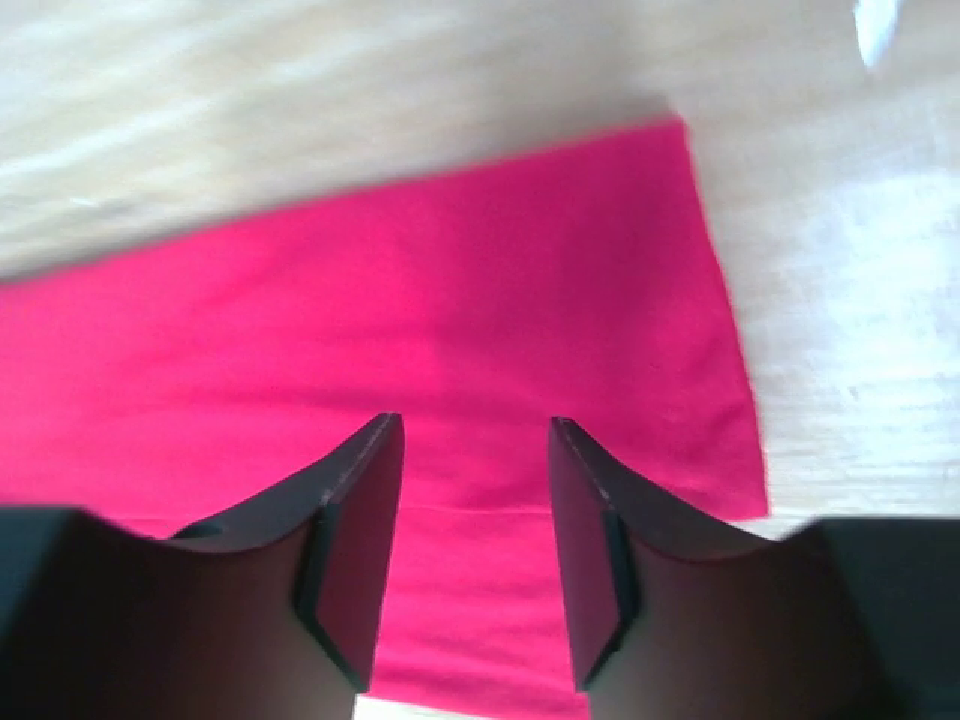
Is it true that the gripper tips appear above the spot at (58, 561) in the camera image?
yes
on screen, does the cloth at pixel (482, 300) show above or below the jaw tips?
above
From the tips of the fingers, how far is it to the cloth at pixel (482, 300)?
39 mm
